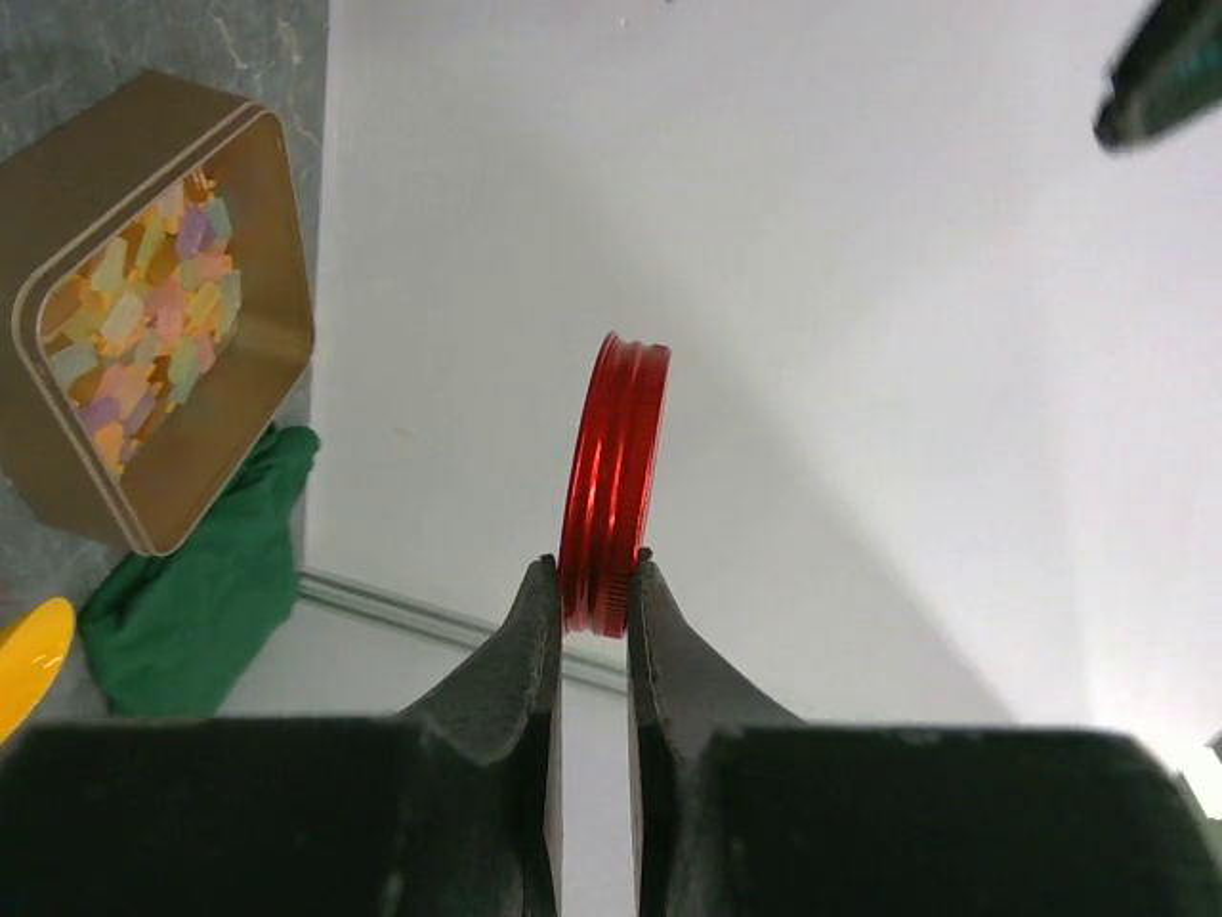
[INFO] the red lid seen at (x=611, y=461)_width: 1.5 cm
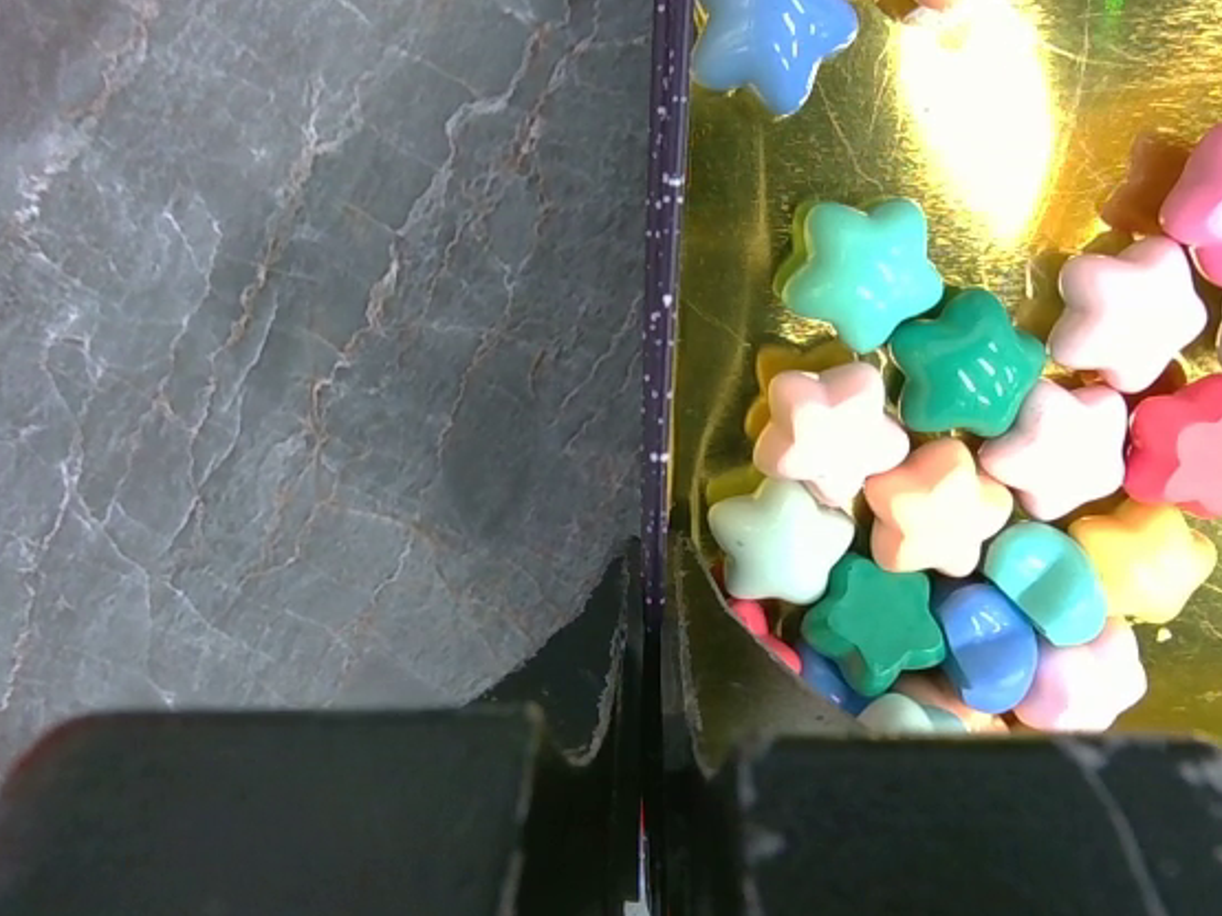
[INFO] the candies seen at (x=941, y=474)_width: 2.2 cm
